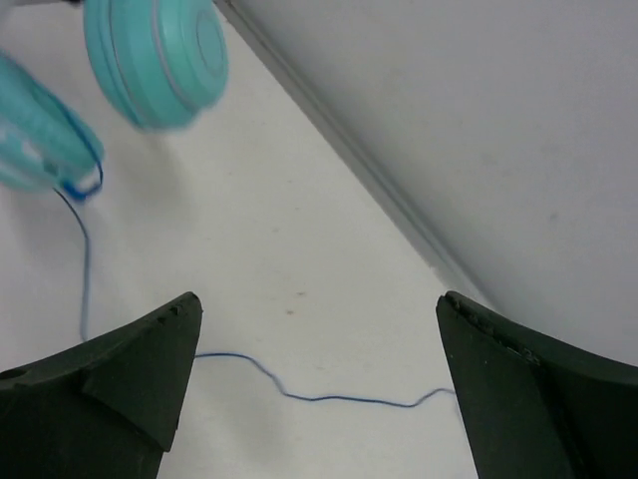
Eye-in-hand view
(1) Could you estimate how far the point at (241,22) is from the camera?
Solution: 0.688 meters
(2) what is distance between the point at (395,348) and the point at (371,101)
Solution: 0.363 meters
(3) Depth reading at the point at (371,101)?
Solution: 0.591 meters
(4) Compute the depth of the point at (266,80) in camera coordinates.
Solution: 0.609 meters
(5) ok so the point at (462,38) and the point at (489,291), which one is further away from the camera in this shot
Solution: the point at (489,291)
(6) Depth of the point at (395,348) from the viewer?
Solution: 0.459 meters
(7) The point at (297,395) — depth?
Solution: 0.401 meters
